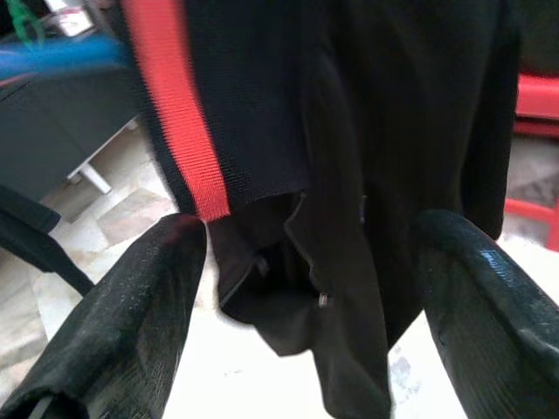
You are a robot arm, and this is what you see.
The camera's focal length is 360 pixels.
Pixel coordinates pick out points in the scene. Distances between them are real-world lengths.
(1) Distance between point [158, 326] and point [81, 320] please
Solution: The distance is about 13 mm.
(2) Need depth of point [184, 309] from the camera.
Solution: It's 77 mm away.
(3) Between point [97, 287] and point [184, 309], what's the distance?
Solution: I'd say 19 mm.
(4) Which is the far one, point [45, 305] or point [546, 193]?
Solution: That's point [45, 305].
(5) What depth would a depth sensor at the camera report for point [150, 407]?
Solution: Point [150, 407] sits about 66 mm away.
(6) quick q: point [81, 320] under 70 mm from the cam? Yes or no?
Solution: yes
